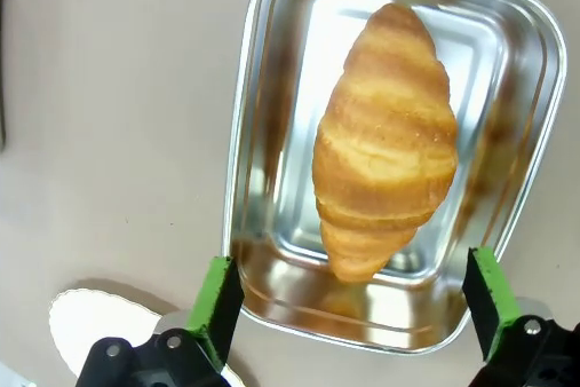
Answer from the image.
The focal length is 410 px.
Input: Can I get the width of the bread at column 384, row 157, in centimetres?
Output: Around 6.3 centimetres, I'd say.
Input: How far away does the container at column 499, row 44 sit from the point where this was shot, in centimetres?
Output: Looks like 18.8 centimetres.
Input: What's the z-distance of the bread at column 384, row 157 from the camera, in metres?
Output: I'd say 0.173 metres.
